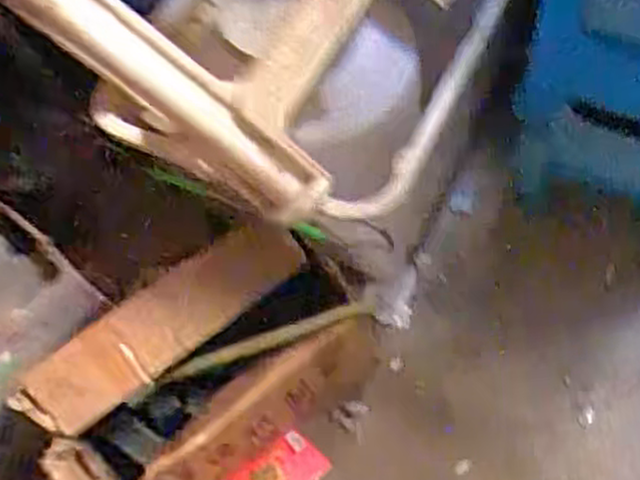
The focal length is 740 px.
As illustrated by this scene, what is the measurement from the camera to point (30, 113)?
114.2cm

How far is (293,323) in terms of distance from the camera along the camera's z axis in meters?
1.07

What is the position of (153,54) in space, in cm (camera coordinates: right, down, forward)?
(-17.9, -20.8, 86.5)

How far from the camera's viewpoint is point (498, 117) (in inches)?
43.86

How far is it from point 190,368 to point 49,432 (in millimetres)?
186

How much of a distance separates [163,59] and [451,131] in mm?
490

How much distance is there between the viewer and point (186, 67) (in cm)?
86.5

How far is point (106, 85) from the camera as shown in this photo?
3.479 ft

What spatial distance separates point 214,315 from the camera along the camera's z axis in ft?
3.66

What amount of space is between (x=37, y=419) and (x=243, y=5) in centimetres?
60.8

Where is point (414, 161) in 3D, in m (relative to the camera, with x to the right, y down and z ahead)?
(0.126, -0.104, 0.970)

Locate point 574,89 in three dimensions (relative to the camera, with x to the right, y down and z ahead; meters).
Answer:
(0.358, -0.212, 0.986)

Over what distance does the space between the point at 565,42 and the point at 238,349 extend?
0.62 meters

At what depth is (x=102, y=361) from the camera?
1124mm

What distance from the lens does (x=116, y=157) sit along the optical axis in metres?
1.14

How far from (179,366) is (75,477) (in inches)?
6.99

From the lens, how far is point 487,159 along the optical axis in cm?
117.4

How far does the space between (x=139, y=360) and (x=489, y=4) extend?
0.69 meters
